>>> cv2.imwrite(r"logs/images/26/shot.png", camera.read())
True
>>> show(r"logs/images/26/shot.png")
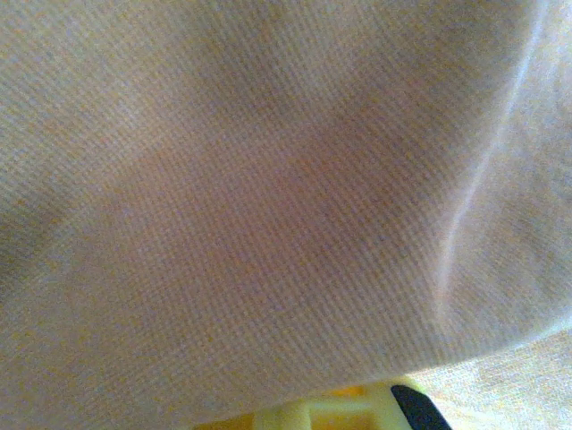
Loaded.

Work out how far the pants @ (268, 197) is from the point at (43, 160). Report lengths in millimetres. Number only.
44
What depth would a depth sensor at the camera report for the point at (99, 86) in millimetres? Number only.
67
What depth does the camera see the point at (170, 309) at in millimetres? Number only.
67
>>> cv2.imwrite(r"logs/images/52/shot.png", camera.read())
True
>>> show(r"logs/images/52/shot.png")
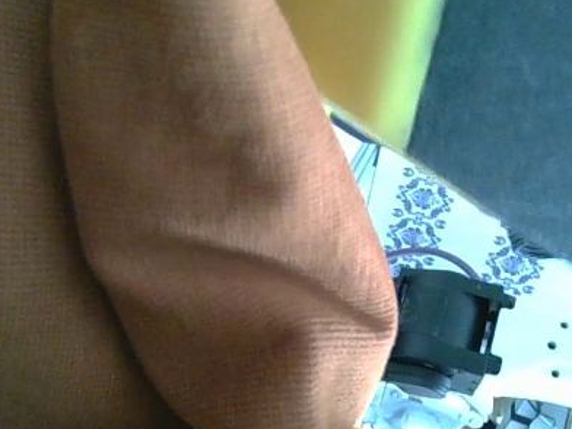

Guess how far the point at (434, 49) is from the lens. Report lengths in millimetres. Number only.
63
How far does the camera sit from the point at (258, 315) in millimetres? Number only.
71
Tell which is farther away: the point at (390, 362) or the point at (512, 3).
point at (390, 362)
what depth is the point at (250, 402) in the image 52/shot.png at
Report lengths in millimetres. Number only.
69
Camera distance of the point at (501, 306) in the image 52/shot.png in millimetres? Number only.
390
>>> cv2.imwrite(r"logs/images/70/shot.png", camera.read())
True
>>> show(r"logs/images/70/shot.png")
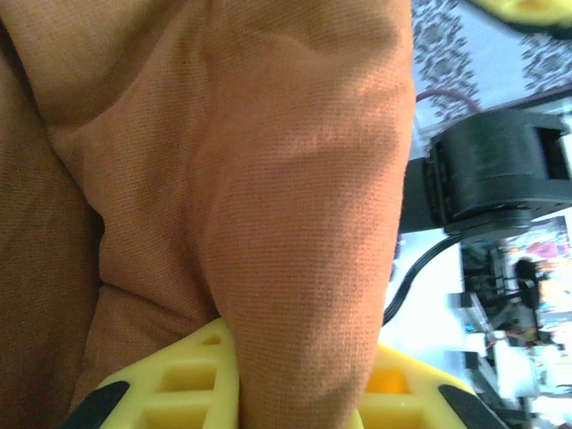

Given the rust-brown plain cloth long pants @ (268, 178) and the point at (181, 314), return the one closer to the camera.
rust-brown plain cloth long pants @ (268, 178)
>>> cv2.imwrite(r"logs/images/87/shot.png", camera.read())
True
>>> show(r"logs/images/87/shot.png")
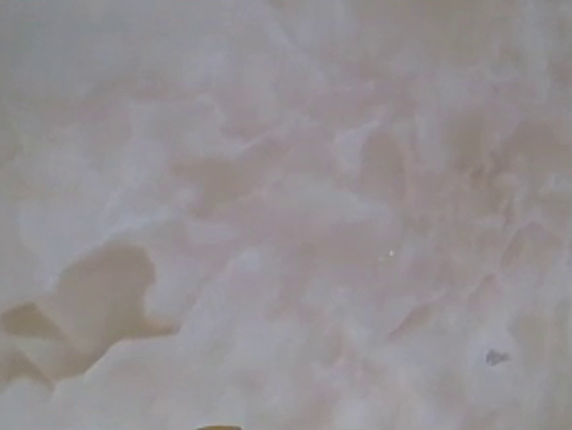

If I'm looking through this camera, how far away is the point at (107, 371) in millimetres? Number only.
190
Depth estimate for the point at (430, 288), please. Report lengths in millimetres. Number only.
265
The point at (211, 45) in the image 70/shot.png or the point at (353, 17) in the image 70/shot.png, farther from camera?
point at (211, 45) in the image 70/shot.png
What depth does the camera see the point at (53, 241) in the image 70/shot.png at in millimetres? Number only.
104
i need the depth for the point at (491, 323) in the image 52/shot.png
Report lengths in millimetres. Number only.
388
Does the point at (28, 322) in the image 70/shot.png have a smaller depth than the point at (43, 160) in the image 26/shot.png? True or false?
False.
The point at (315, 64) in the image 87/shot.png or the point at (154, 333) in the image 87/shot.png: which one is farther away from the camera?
point at (315, 64) in the image 87/shot.png
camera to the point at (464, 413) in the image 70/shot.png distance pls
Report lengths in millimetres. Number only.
54
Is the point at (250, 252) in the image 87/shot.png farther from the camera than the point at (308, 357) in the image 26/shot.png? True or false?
True.
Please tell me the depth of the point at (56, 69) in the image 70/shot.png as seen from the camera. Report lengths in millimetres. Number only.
100
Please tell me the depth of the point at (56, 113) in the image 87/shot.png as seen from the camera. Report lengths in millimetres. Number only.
181
